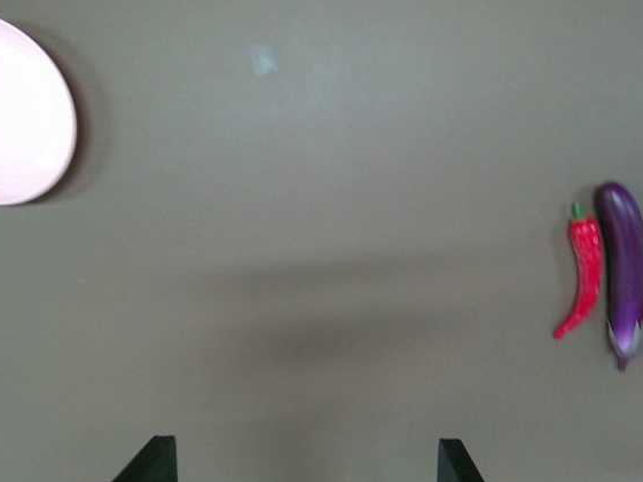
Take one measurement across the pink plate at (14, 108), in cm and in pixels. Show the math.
Physical size ≈ 18.0 cm
Edge pixels: (22, 32), (22, 203)
Size in the image = 203 - 32 = 171 px
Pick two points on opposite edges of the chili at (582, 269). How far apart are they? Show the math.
Physical size ≈ 14.5 cm
Edge pixels: (575, 329), (590, 216)
Size in the image = √((590 - 575)² + (329 - 216)²) = 114 px
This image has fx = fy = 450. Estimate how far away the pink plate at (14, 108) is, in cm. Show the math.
Distance = focal length · physical size / size in the image = 450 · 18.0 / 171 = 47.4 cm
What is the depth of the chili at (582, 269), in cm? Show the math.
Distance = focal length · physical size / size in the image = 450 · 14.5 / 114 = 57.2 cm
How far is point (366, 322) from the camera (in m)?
0.574
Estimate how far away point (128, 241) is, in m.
0.544
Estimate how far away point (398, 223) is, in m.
0.542
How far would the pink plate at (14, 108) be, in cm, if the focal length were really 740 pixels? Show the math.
Distance = focal length · physical size / size in the image = 740 · 18.0 / 171 = 77.9 cm
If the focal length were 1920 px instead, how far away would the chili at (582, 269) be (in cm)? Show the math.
Distance = focal length · physical size / size in the image = 1920 · 14.5 / 114 = 244.2 cm
